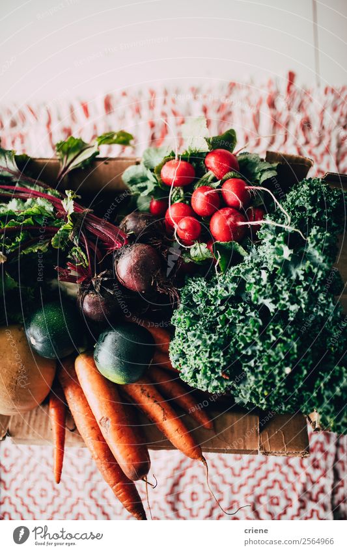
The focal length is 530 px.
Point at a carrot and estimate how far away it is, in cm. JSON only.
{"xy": [97, 442], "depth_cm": 57.8}
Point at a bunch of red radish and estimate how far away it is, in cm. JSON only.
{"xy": [208, 202], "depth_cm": 53.8}
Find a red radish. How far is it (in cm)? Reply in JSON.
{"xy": [227, 225], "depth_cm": 52.9}
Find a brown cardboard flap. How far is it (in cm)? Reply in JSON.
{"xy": [217, 440], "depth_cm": 56.7}
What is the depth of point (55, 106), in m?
0.75
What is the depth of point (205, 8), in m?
0.69
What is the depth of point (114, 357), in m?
0.53
